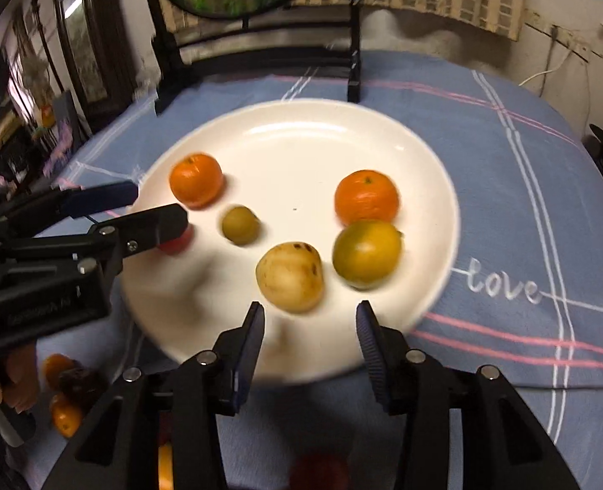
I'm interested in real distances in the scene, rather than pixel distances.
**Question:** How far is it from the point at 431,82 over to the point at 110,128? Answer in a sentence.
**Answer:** The segment joining the point at 431,82 and the point at 110,128 has a length of 569 mm.

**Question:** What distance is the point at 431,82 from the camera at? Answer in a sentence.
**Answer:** In this image, the depth of the point at 431,82 is roughly 305 mm.

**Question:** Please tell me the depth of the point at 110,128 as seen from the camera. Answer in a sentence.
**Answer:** The picture puts the point at 110,128 at a depth of 354 mm.

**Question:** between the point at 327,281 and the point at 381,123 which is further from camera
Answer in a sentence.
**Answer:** Looking at the point at 327,281 and the point at 381,123, the one further back is the point at 381,123.

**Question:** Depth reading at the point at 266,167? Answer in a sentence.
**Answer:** The distance from the camera to the point at 266,167 comes out to 225 mm.

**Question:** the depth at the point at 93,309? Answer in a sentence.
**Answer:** The camera is separated from the point at 93,309 by 65 mm.

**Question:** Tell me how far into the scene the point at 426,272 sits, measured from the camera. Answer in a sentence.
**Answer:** The distance from the camera to the point at 426,272 comes out to 133 mm.

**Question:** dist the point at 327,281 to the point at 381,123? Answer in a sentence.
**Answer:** The 3D distance between the point at 327,281 and the point at 381,123 comes to 151 mm.

